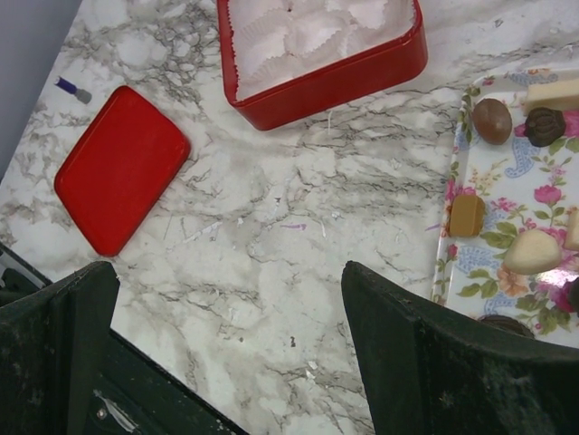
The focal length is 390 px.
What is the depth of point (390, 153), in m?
0.351
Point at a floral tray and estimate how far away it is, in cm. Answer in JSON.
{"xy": [533, 183], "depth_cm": 28.9}
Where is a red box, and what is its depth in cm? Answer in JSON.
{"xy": [386, 65], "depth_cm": 33.6}
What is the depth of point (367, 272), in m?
0.125
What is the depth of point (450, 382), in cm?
7.2
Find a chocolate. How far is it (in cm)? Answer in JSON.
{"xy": [546, 124], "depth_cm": 28.3}
